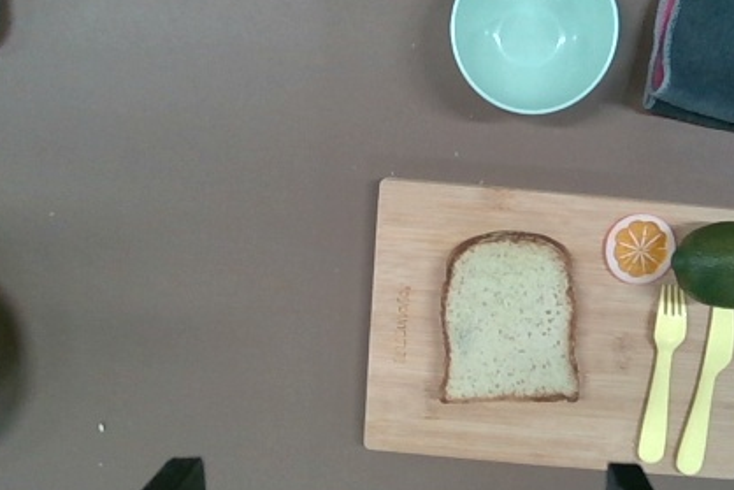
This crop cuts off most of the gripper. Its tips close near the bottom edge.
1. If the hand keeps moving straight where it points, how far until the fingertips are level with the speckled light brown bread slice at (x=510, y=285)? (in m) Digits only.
0.378
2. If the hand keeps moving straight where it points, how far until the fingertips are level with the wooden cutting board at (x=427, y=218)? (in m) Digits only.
0.398
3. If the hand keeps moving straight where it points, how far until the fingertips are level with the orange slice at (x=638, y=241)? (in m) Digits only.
0.390
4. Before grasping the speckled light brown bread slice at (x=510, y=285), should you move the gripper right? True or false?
true
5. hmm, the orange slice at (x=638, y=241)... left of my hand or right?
right
